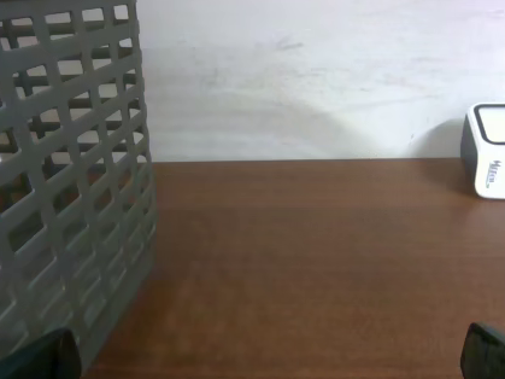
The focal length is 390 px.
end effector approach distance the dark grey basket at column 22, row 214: 94 millimeters
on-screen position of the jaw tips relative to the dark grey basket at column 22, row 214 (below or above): below
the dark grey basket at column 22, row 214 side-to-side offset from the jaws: left: 119 millimeters
